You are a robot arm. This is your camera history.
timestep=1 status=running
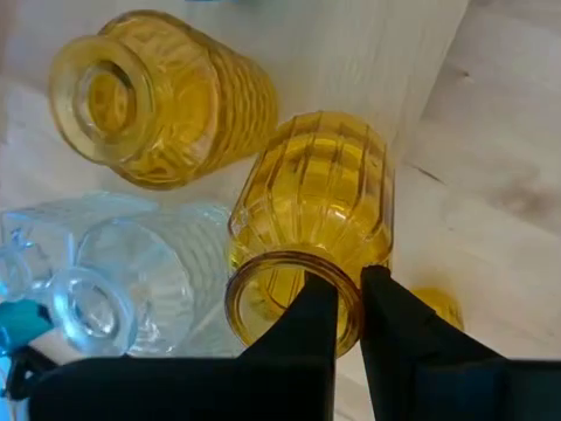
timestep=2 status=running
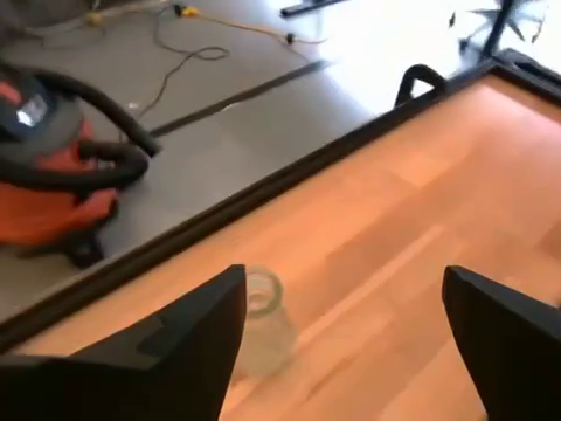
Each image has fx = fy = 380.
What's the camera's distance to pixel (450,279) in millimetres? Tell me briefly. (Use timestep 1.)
It's roughly 344 millimeters from the lens.
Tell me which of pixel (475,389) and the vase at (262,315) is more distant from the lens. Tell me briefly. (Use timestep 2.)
The farther one is pixel (475,389).
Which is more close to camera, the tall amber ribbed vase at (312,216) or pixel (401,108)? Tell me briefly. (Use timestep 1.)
The tall amber ribbed vase at (312,216) is closest.
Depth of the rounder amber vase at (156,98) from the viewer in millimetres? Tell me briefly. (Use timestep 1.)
135 millimeters, roughly.
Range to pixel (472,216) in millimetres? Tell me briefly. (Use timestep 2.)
Its depth is about 443 millimeters.
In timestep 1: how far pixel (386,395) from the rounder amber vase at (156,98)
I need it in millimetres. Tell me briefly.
They're about 117 millimeters apart.
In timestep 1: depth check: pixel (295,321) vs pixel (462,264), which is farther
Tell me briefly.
Pixel (462,264), by depth.
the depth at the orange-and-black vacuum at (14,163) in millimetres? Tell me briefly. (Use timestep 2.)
I'd say 1009 millimeters.
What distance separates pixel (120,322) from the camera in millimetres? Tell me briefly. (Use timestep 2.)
It's roughly 363 millimeters from the lens.
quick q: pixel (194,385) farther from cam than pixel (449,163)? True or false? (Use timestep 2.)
False
